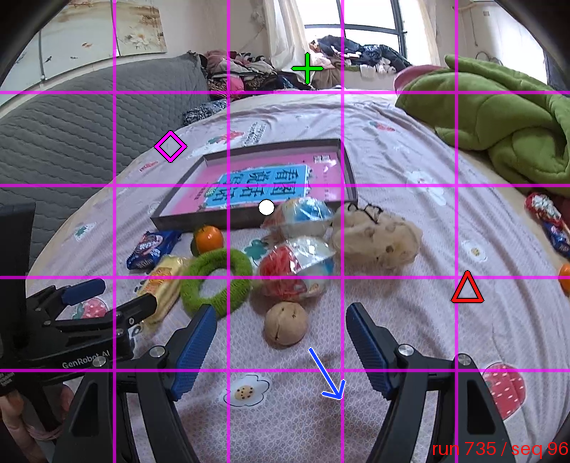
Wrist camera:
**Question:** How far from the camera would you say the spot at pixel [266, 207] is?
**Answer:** 0.253 m

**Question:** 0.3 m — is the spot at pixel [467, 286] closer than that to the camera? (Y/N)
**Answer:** Y

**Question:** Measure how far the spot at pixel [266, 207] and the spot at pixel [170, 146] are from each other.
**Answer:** 0.653 m

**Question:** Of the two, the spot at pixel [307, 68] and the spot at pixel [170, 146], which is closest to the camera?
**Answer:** the spot at pixel [170, 146]

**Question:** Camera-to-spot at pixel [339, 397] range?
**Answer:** 0.122 m

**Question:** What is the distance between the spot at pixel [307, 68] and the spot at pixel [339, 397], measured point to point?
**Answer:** 2.605 m

